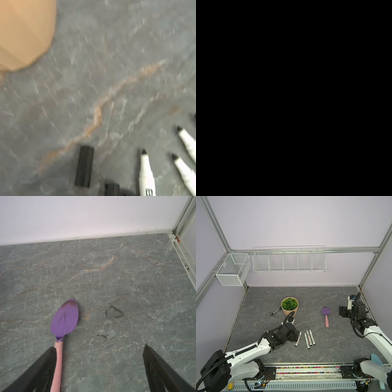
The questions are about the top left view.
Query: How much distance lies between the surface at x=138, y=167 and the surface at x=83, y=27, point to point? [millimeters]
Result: 161 mm.
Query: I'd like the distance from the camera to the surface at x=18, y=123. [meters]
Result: 0.197 m.
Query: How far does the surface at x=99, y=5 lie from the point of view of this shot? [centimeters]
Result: 26.1 cm.
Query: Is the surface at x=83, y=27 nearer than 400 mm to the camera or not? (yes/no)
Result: Yes.
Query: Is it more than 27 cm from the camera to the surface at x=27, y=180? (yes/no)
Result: No.
